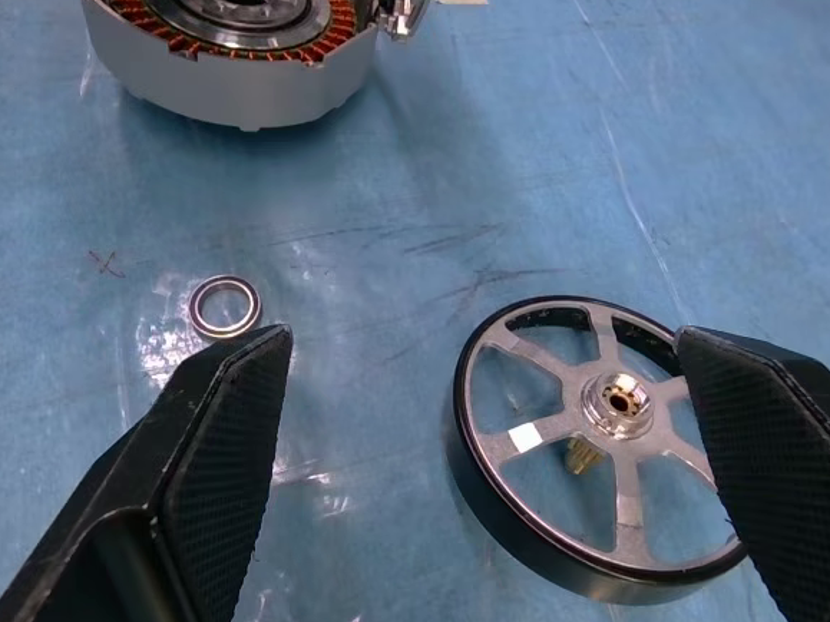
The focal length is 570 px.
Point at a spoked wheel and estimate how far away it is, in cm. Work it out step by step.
Location: (614, 416)
Edges: (527, 300), (630, 602)
Size in the image = sqrt((630 - 527)^2 + (602 - 300)^2) = 319 px
Physical size ≈ 8.0 cm
Depth = focal length * physical size / size in the image = 570 * 8.0 / 319 = 14.3 cm
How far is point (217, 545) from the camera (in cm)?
6.8
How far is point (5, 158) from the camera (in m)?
0.176
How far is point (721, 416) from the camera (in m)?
0.089
